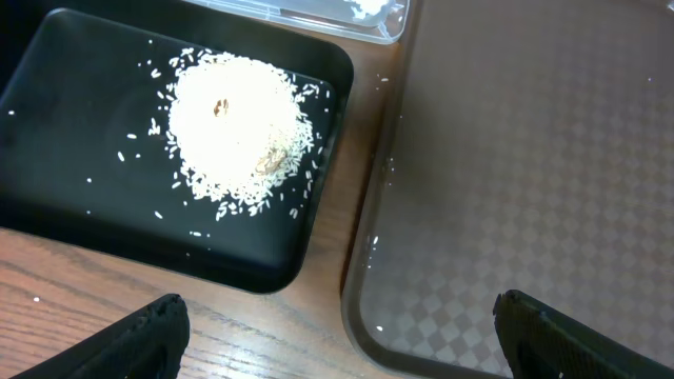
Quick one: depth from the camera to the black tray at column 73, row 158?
roughly 25.6 cm

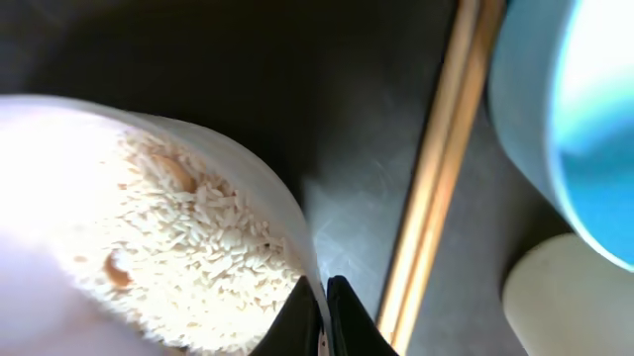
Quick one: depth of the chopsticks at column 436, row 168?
roughly 12.2 cm

